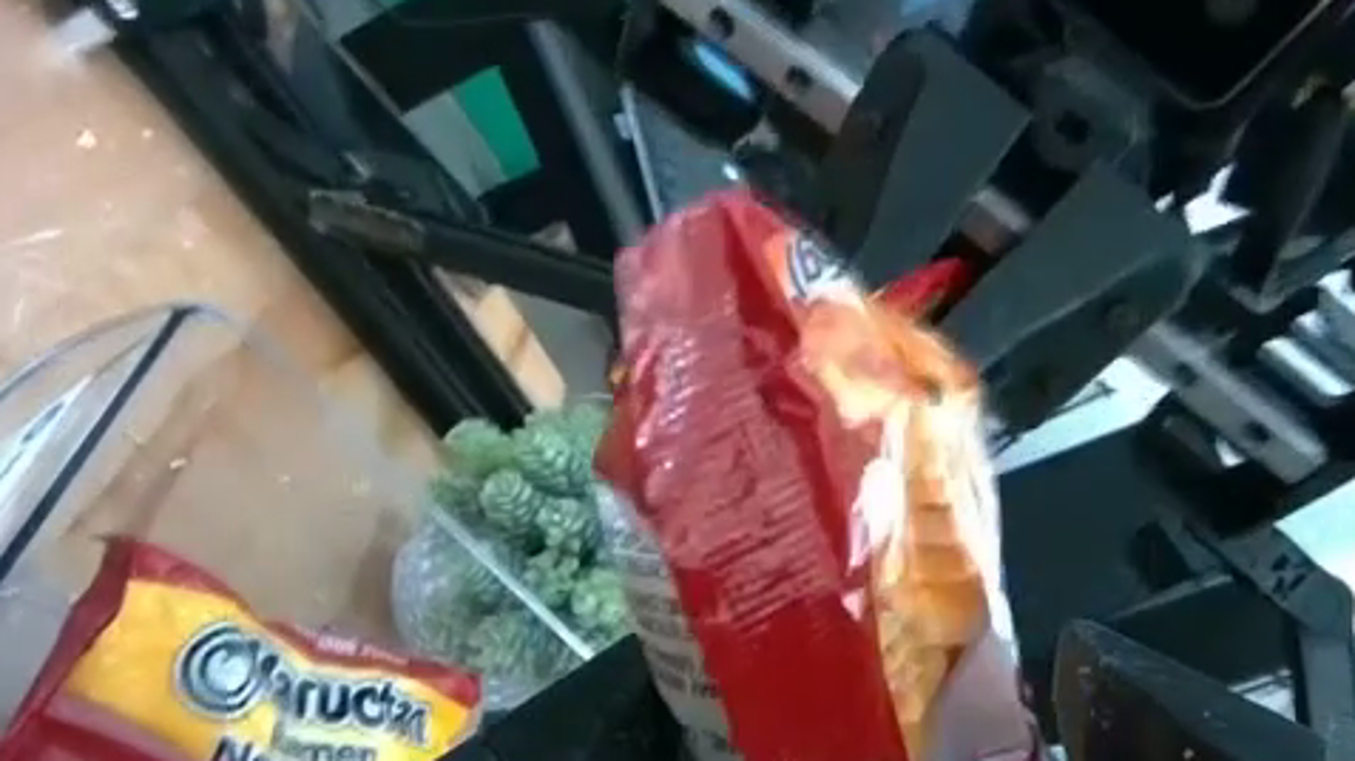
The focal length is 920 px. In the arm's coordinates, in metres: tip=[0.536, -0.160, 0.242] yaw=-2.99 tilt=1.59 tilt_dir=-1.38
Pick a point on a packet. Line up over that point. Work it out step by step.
Packet: pixel (802, 501)
Where the gripper would land: left of the image
Error right in the image ≈ -0.031 m, after correcting for the viewing angle (in raw pixels, the point is right of the landing spot)
Error up in the image ≈ -0.034 m
Image right, in the arm's axes = (cos(yaw), sin(yaw)) = (cos(-2.99), sin(-2.99)) = (-0.989, -0.151)
Image up, in the arm's axes = (-sin(yaw), cos(yaw)) = (0.151, -0.989)
Move = error right * image right + error up * image up = -0.031 * (-0.989, -0.151) + (-0.034) * (0.151, -0.989) = (0.026, 0.038) m
New position = tip + move = (0.536, -0.160) + (0.026, 0.038) = (0.562, -0.122) m
Distance to move = sqrt(0.026^2 + 0.038^2) = 0.046 m
Lined up to begin with (within 0.02 m)? 0.046 >= 0.02, so no
